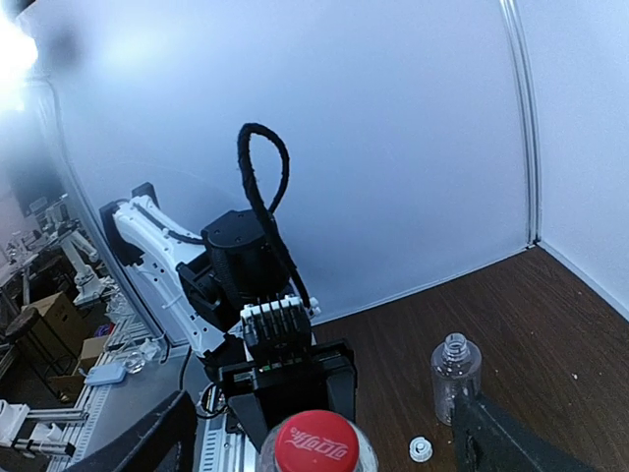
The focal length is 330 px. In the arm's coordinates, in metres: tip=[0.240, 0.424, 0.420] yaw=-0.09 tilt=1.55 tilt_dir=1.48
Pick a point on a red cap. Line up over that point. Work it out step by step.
Red cap: at (317, 442)
Where the gripper would land: (337, 437)
Error right in the image ≈ -0.007 m
Error up in the image ≈ -0.002 m
Image right, in the arm's axes = (cos(yaw), sin(yaw)) = (cos(-0.09), sin(-0.09)) = (0.996, -0.090)
Image up, in the arm's axes = (-sin(yaw), cos(yaw)) = (0.090, 0.996)
Move = error right × image right + error up × image up = -0.007 × (0.996, -0.090) + (-0.002) × (0.090, 0.996) = (-0.007, -0.001) m
New position = tip + move = (0.240, 0.424) + (-0.007, -0.001) = (0.233, 0.423) m
Distance to move = √((-0.007)² + (-0.001)²) = 0.007 m
Lined up before the move (within 0.02 m)? 0.007 < 0.02, so yes
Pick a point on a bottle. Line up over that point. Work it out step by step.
Bottle: at (457, 359)
Where the gripper would land: (337, 437)
Error right in the image ≈ 0.105 m
Error up in the image ≈ 0.210 m
Image right, in the arm's axes = (cos(yaw), sin(yaw)) = (cos(-0.09), sin(-0.09)) = (0.996, -0.090)
Image up, in the arm's axes = (-sin(yaw), cos(yaw)) = (0.090, 0.996)
Move = error right × image right + error up × image up = 0.105 × (0.996, -0.090) + 0.210 × (0.090, 0.996) = (0.123, 0.200) m
New position = tip + move = (0.240, 0.424) + (0.123, 0.200) = (0.363, 0.624) m
Distance to move = √(0.123² + 0.200²) = 0.235 m
Lined up before the move (within 0.02 m)? 0.235 ≥ 0.02, so no
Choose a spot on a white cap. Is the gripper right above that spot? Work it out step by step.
White cap: at (420, 449)
Where the gripper would land: (337, 437)
Error right in the image ≈ 0.037 m
Error up in the image ≈ 0.166 m (as if seen from straight overhead; perspective puts the point's pixel below the landing spot)
Image right, in the arm's axes = (cos(yaw), sin(yaw)) = (cos(-0.09), sin(-0.09)) = (0.996, -0.090)
Image up, in the arm's axes = (-sin(yaw), cos(yaw)) = (0.090, 0.996)
Move = error right × image right + error up × image up = 0.037 × (0.996, -0.090) + 0.166 × (0.090, 0.996) = (0.052, 0.162) m
New position = tip + move = (0.240, 0.424) + (0.052, 0.162) = (0.292, 0.586) m
Distance to move = √(0.052² + 0.162²) = 0.170 m
Lined up (within 0.02 m)? 0.170 ≥ 0.02, so no
